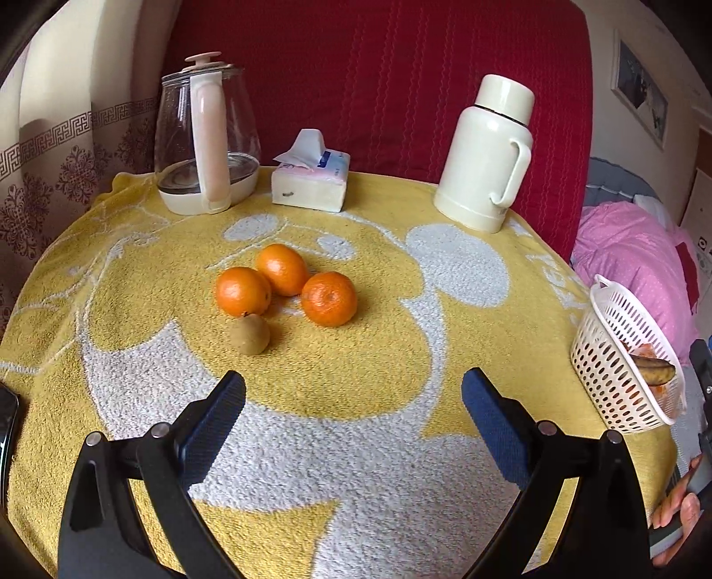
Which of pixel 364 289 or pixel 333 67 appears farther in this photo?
pixel 333 67

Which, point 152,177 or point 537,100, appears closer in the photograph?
point 152,177

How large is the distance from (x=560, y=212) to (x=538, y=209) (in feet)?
0.48

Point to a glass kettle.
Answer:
(205, 138)

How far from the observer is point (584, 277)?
3.142ft

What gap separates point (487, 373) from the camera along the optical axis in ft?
0.63

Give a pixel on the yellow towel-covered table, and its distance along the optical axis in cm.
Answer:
(356,364), 18.3 cm

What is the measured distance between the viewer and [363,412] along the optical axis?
15.8cm

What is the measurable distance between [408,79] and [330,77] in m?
0.25

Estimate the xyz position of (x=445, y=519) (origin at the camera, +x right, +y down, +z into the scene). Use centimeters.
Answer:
(5.2, 12.7, 10.9)

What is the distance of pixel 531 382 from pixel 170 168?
1.492 feet

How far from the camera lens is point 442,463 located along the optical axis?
5.37 inches

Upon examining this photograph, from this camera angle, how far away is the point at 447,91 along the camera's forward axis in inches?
27.10

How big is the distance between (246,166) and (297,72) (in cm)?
60.6

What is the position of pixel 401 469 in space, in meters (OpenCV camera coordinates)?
(0.028, 0.101, 0.132)

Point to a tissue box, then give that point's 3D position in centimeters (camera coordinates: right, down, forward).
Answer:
[311, 180], at (-5.1, -13.9, 31.3)

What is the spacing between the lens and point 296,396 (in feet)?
0.52

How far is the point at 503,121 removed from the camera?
0.928 feet

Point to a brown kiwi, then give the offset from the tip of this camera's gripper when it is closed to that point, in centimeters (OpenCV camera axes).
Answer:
(249, 333), offset (-6.5, -1.0, 3.2)

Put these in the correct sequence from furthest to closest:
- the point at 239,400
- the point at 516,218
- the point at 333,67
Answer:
the point at 333,67 > the point at 516,218 > the point at 239,400

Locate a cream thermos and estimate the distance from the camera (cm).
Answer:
(489, 156), 31.5 cm

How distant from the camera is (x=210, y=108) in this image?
18.2 cm
